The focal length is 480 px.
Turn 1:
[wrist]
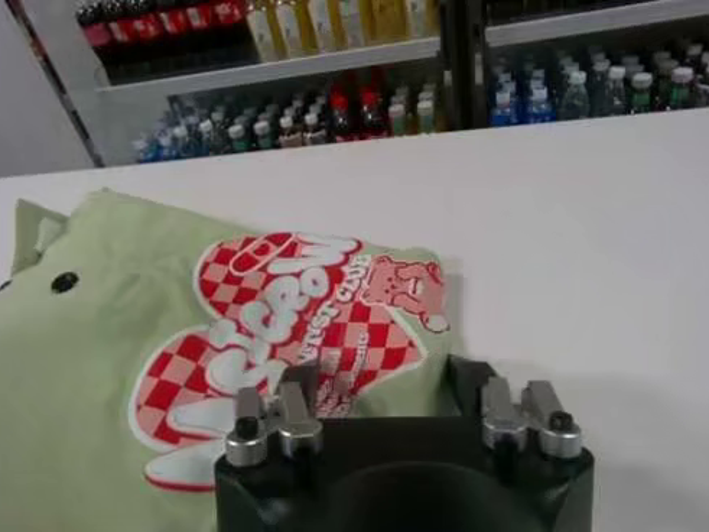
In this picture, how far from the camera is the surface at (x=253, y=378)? It's roughly 24.6 centimetres from the lens.
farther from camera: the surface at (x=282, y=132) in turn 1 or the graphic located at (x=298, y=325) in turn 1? The surface at (x=282, y=132) in turn 1.
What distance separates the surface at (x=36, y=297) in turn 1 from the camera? Looks like 34.0 centimetres.
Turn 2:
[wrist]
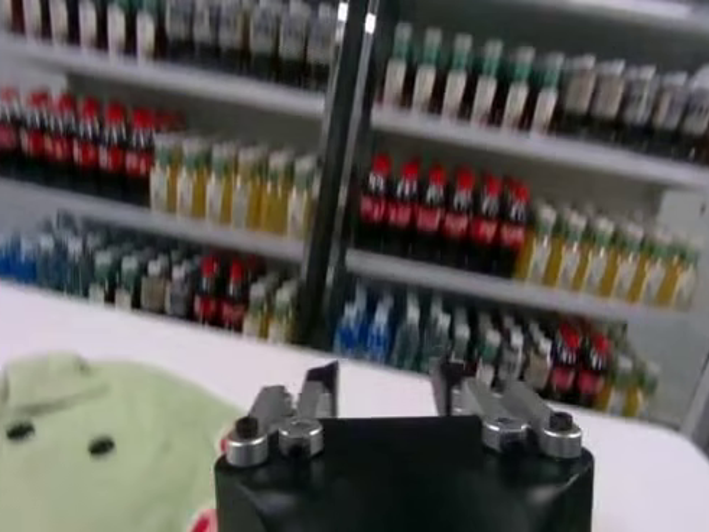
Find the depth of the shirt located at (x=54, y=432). Roughly 31.0 centimetres from the viewpoint.
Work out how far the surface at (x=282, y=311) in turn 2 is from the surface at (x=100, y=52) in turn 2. Approximately 79.2 centimetres.
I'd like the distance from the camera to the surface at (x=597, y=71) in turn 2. Maybe 110.8 centimetres.
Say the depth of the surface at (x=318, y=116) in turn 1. Approximately 123.9 centimetres.
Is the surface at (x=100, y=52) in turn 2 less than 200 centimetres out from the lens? Yes.
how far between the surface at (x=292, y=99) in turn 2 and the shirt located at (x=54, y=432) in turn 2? They're about 98.5 centimetres apart.
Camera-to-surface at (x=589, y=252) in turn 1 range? Roughly 27.5 centimetres.
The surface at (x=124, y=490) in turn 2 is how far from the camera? 27.8 centimetres.
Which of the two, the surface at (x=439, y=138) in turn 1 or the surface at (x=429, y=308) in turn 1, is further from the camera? The surface at (x=439, y=138) in turn 1 is farther.
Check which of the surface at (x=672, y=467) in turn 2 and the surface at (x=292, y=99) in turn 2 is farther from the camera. The surface at (x=292, y=99) in turn 2 is further.
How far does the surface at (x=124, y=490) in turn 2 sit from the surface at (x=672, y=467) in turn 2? It's about 44.1 centimetres.
